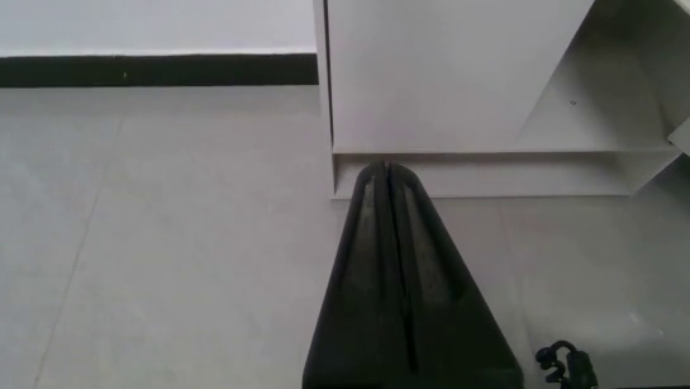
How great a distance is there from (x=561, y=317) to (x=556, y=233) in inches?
5.71

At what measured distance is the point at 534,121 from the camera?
0.619 m

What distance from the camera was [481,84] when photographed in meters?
0.489

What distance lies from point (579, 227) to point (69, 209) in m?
0.884

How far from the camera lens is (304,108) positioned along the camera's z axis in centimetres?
81.4

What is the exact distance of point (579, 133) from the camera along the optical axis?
61.0 cm

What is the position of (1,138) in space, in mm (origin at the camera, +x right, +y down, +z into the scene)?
(-644, -105, 767)

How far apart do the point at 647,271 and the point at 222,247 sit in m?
0.710

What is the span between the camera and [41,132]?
0.775m

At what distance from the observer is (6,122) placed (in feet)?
2.574

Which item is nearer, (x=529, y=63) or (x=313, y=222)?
(x=529, y=63)

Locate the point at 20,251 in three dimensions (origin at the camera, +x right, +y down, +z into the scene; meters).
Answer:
(-0.528, 0.093, 0.665)

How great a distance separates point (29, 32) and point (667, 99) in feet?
3.513

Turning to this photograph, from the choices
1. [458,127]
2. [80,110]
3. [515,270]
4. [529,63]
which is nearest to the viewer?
[529,63]

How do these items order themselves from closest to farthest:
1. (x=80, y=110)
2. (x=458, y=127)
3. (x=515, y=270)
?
(x=458, y=127) < (x=515, y=270) < (x=80, y=110)

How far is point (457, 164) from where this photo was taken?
72.1 cm

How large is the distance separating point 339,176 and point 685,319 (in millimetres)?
604

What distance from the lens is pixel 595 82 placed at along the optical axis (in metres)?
0.651

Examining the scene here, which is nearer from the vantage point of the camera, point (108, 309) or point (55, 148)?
point (108, 309)

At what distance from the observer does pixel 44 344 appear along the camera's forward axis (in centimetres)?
59.6

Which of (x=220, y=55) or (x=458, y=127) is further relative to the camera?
(x=220, y=55)

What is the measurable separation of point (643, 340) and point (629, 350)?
0.032m

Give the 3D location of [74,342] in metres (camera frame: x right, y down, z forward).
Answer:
(-0.396, 0.216, 0.596)
